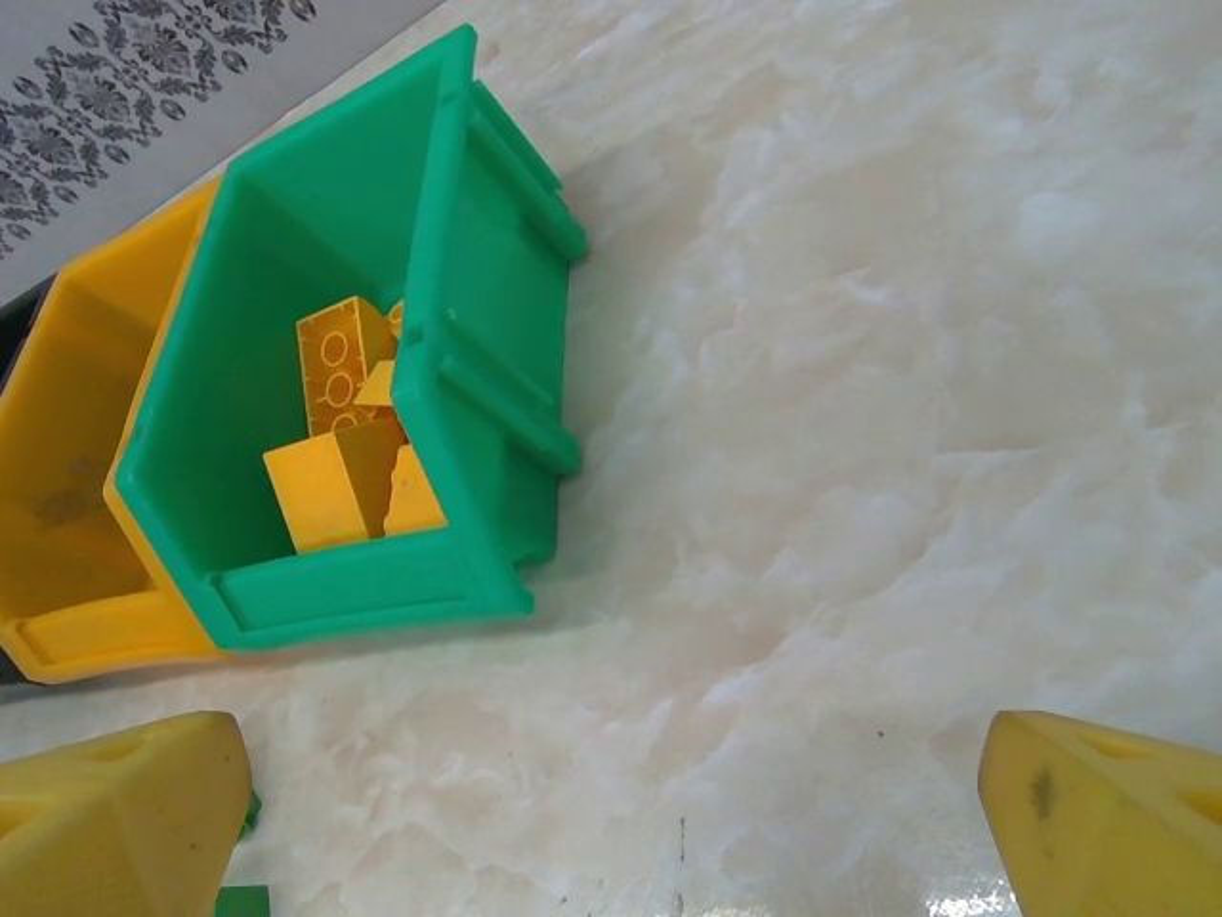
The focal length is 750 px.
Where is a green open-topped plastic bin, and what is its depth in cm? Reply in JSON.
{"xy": [455, 214], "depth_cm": 20.7}
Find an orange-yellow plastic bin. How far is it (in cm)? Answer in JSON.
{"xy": [90, 606], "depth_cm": 27.1}
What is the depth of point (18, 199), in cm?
53.2
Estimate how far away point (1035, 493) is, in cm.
17.2
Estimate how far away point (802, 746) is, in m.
0.175
